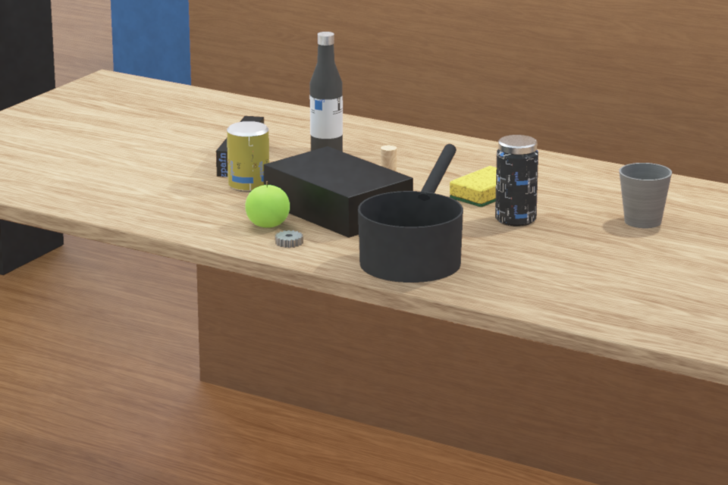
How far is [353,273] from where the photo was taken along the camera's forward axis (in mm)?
3573

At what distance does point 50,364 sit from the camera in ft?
17.403

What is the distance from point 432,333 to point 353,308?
0.664ft

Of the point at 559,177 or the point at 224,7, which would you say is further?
the point at 224,7

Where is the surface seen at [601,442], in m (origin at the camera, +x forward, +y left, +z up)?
(4.688, -0.502, -0.424)

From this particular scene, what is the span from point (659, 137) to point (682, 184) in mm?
437

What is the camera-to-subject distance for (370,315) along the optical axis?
489.6cm

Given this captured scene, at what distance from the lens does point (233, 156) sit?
391.2 cm

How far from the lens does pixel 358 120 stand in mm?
4312

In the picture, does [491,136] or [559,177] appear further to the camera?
[491,136]

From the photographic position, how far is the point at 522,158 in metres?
3.719

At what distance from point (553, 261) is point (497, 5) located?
1.002 m

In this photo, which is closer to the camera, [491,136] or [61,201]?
[61,201]

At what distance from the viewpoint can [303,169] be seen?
3822mm

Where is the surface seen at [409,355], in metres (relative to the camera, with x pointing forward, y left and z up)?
(4.875, -0.101, -0.249)

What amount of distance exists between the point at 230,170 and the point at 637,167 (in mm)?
718

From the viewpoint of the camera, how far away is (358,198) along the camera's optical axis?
145.99 inches
